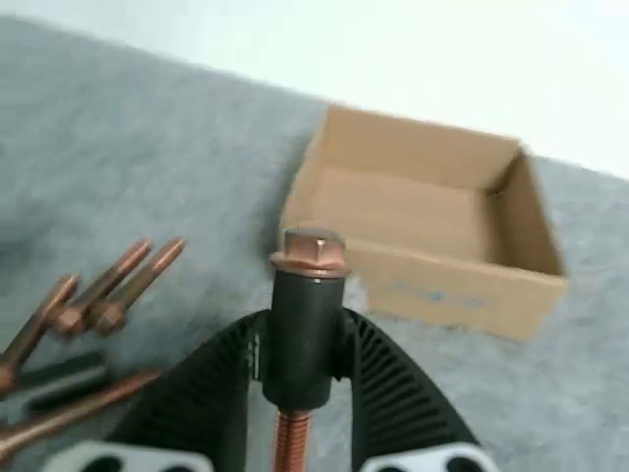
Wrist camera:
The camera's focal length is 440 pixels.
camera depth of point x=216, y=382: 91 mm
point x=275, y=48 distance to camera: 449 mm
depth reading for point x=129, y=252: 268 mm
